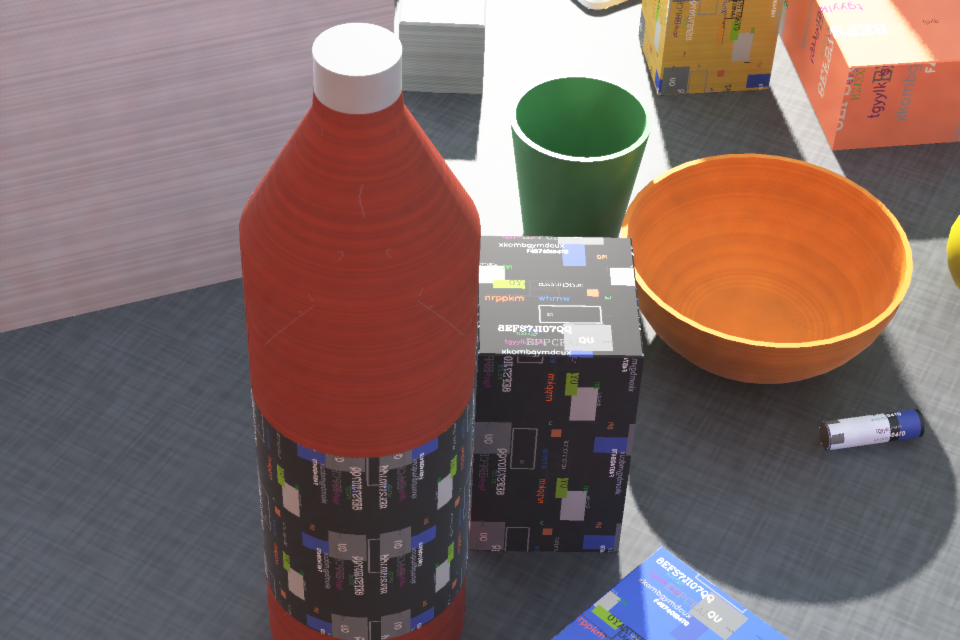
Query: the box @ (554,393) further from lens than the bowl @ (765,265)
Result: No
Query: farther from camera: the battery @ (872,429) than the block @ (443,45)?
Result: No
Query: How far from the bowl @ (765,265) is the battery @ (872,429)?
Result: About 5.0 inches
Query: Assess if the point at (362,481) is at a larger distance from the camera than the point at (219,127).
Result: No
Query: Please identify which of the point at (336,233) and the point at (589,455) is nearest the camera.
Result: The point at (336,233)
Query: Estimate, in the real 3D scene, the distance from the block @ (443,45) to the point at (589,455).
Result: About 14.1 inches
